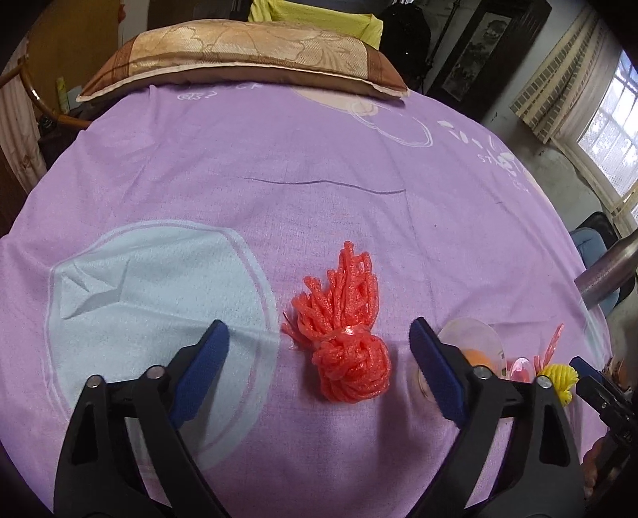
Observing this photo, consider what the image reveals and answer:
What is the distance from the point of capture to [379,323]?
0.459ft

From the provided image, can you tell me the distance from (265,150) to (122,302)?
0.564 feet

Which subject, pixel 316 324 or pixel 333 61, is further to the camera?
pixel 333 61

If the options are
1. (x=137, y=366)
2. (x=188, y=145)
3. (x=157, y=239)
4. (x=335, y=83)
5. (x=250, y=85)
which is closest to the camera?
(x=137, y=366)

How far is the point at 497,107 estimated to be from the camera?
117.7 cm

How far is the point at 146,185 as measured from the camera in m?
0.151

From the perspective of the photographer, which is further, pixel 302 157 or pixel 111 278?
pixel 302 157

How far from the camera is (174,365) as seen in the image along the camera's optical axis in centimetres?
6.9

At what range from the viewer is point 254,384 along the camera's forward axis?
0.343ft

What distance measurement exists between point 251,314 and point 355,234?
92 mm

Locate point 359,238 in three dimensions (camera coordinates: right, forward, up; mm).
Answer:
(28, 174, 12)

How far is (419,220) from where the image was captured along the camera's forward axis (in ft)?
0.673

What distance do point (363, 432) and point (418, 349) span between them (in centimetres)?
5.3

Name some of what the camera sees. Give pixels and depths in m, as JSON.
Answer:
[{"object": "purple bedsheet", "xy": [279, 167], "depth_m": 0.197}]

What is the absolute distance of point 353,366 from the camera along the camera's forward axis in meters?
0.092

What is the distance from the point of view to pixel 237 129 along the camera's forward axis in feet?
0.719

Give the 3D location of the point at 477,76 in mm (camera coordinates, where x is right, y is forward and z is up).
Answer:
(1078, 1078, 1218)

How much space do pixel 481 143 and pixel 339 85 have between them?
1.222 feet
